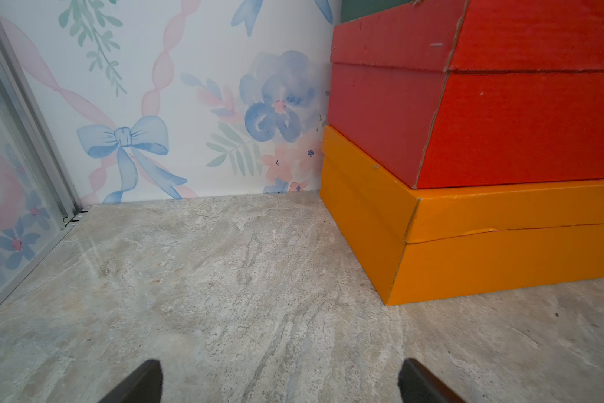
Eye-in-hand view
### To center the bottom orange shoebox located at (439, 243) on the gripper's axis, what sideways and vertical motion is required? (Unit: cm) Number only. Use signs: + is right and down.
(+13.7, +2.3)

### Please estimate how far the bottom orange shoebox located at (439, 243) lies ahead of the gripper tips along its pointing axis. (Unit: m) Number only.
0.126

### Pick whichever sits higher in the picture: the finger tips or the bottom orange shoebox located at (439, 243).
the bottom orange shoebox located at (439, 243)

